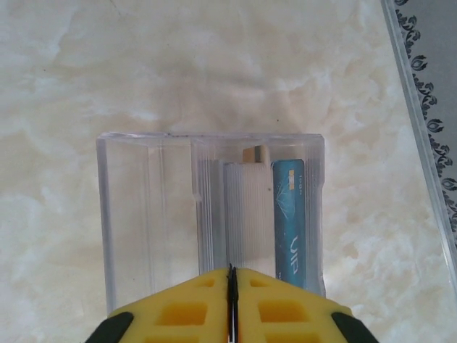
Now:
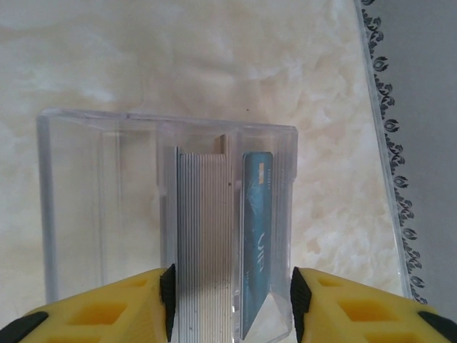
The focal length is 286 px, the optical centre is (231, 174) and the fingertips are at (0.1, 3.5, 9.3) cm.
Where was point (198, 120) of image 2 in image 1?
[230, 133]
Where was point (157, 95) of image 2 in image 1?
[194, 112]
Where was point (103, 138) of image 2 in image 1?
[149, 154]
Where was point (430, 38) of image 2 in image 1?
out of view
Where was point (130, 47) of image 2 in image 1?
[169, 72]
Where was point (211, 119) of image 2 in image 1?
[241, 131]
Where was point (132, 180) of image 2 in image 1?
[174, 189]
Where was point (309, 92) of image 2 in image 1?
[339, 99]
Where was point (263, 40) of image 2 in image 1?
[290, 53]
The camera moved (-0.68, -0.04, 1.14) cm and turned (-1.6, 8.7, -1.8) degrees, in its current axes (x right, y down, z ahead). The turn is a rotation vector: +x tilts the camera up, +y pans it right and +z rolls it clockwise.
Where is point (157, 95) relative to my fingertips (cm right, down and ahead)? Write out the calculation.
In image 1: (194, 112)
Lens distortion: small
Corrected for the turn = (194, 112) rotated by (1.6, -8.7, 1.8) degrees = (150, 100)
Parallax in x = 150 - 157 = -7 px, too small to triangulate
Depth ≈ 15.0 cm
Right of the camera = (x - centre x) · depth / focal length = (157 - 231) · 15.0 / 286 = -3.9 cm
Down from the camera = (y - centre y) · depth / focal length = (95 - 174) · 15.0 / 286 = -4.1 cm
From the fingertips = (right, down, depth) - fingertips = (-3.9, -4.1, 15.0) - (0.1, 3.5, 9.3) = (-4.0, -7.6, 5.7) cm
Between the fingers? no
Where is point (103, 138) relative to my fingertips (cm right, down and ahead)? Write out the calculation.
In image 1: (149, 154)
Lens distortion: small
Corrected for the turn = (149, 154) rotated by (1.6, -8.7, 1.8) degrees = (100, 141)
Parallax in x = 100 - 103 = -3 px, too small to triangulate
Depth ≈ 14.1 cm
Right of the camera = (x - centre x) · depth / focal length = (103 - 231) · 14.1 / 286 = -6.3 cm
Down from the camera = (y - centre y) · depth / focal length = (138 - 174) · 14.1 / 286 = -1.8 cm
From the fingertips = (right, down, depth) - fingertips = (-6.3, -1.8, 14.1) - (0.1, 3.5, 9.3) = (-6.4, -5.3, 4.8) cm
Between the fingers? no
